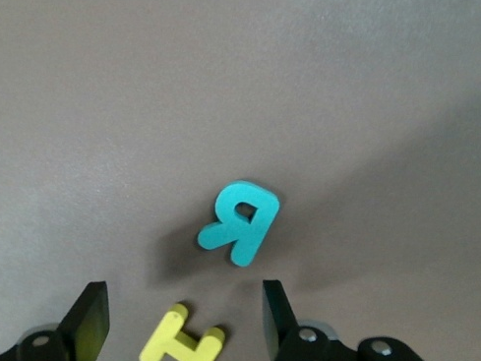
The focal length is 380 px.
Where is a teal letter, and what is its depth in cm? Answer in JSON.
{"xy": [239, 222], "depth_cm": 16.4}
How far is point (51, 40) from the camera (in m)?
0.17
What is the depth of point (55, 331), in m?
0.12
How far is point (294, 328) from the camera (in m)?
0.12
